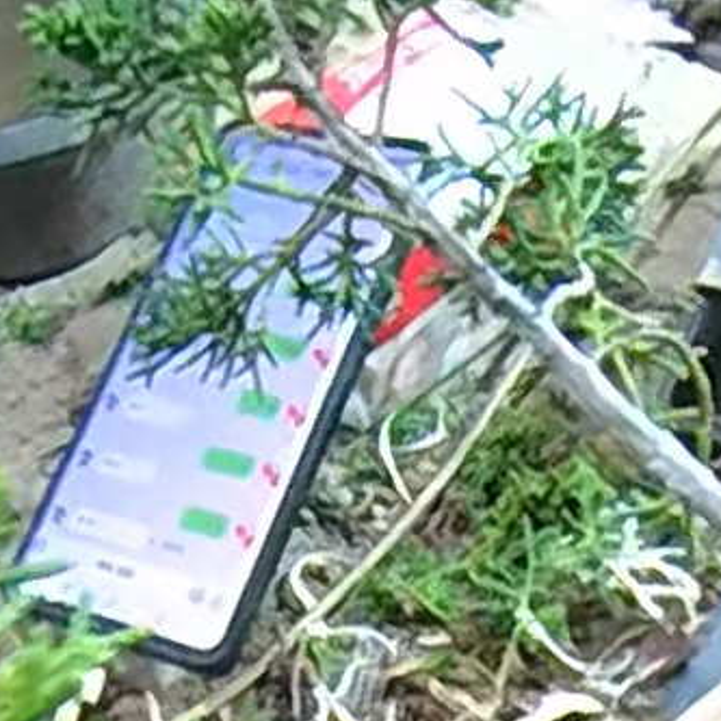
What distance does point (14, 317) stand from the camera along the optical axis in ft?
1.728

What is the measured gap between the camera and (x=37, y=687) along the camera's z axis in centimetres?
39.8

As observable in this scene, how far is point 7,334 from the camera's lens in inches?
20.54

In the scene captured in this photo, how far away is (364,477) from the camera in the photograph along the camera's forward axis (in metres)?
0.467

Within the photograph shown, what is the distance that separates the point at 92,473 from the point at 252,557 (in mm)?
59

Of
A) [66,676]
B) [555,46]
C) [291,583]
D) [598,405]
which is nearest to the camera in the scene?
[598,405]

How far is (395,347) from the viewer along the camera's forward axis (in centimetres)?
46.3

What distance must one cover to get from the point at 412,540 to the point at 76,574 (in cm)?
9.9

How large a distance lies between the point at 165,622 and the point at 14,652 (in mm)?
50

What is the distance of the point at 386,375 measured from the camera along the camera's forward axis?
468 millimetres

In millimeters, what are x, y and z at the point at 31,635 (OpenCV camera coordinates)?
(-92, 77, 410)

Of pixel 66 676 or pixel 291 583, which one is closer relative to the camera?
pixel 66 676

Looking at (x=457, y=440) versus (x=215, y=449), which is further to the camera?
(x=457, y=440)

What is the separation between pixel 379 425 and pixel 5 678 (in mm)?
142

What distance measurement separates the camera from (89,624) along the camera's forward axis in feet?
1.312

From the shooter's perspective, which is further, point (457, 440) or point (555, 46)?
point (555, 46)

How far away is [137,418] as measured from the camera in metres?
0.427

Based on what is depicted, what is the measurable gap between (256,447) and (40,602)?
7.6cm

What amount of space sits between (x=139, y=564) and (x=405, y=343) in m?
0.112

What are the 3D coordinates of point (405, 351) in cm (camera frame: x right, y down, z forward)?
(1.4, -0.3, 46.9)

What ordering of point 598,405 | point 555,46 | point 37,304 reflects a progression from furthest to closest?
point 555,46 > point 37,304 > point 598,405

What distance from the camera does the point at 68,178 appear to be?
0.497m

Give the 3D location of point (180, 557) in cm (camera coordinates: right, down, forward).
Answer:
(-4.9, 5.4, 40.5)
